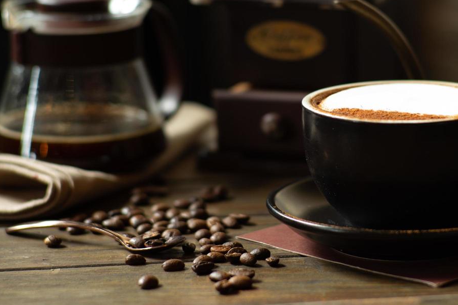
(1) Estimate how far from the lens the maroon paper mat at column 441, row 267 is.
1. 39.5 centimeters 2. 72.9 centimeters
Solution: 2
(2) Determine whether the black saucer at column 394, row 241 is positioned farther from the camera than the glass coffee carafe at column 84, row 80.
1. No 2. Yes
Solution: 1
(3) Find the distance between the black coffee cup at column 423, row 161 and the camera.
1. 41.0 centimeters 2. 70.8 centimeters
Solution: 2
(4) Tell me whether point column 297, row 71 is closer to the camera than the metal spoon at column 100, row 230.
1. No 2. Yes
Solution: 1
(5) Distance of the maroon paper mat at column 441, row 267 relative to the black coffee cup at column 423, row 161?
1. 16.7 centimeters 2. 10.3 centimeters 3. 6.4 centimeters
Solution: 3
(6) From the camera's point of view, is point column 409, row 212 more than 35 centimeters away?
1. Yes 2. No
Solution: 1
